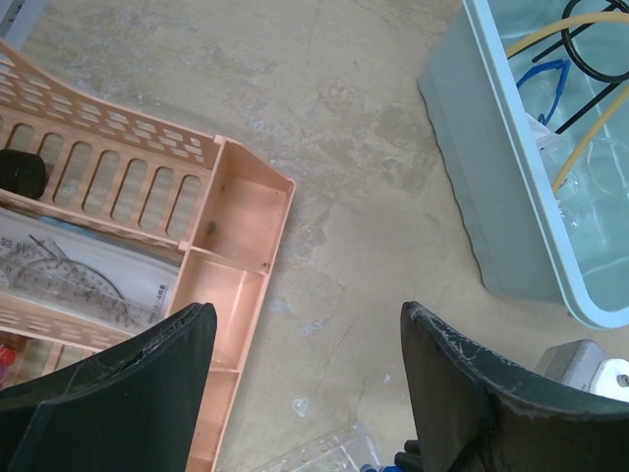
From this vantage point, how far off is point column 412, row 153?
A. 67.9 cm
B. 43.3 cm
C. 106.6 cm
B
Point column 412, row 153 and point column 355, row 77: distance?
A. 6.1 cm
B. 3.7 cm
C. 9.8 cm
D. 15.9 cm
C
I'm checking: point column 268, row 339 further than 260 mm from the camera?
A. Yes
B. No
A
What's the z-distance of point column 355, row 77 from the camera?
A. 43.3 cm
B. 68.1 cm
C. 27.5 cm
A
